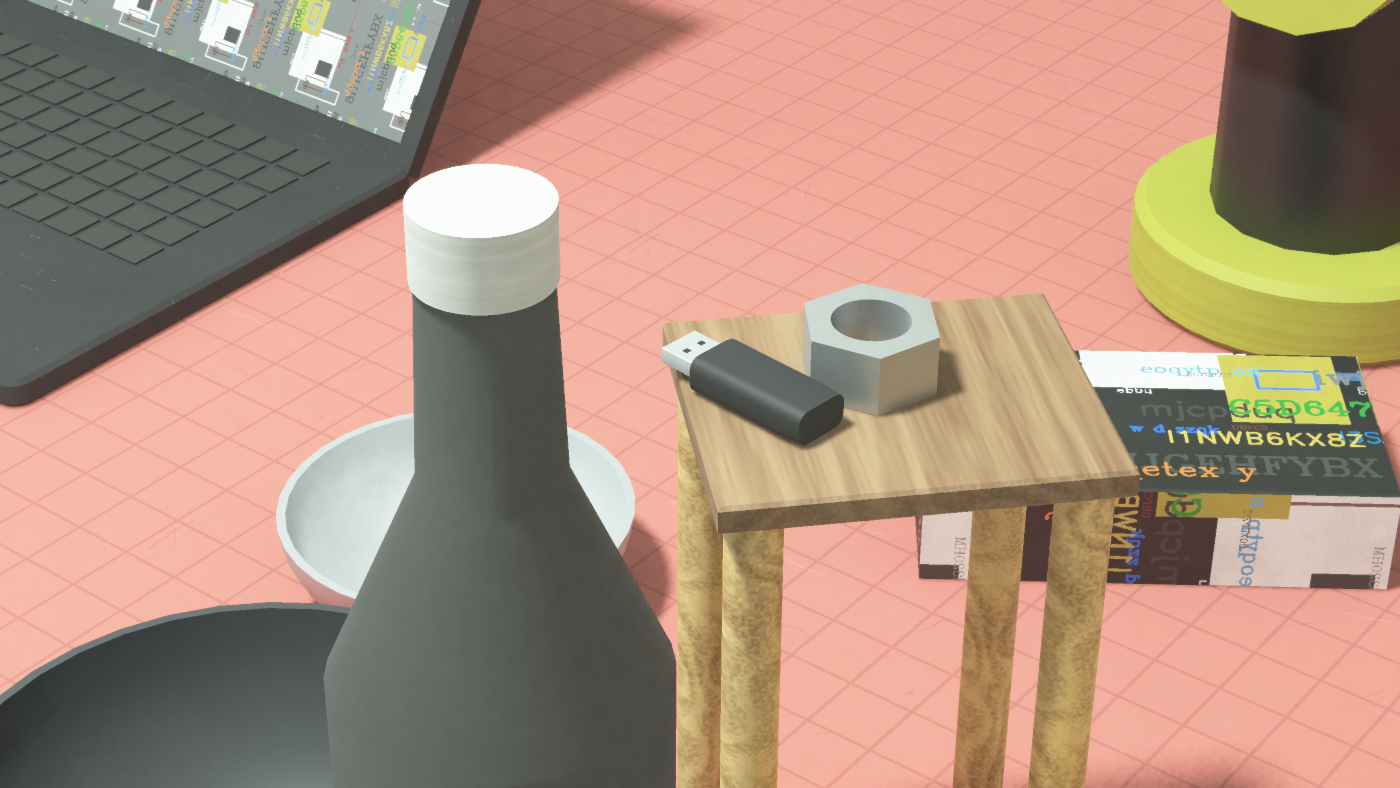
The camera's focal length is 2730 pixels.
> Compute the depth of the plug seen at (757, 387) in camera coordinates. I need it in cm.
66.8
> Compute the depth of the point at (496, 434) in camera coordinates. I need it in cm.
53.8
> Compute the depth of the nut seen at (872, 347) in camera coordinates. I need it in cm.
67.1
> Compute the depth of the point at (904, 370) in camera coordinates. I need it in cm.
67.4
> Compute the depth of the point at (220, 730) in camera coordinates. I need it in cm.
81.3
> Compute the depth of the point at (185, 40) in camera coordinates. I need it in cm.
122.4
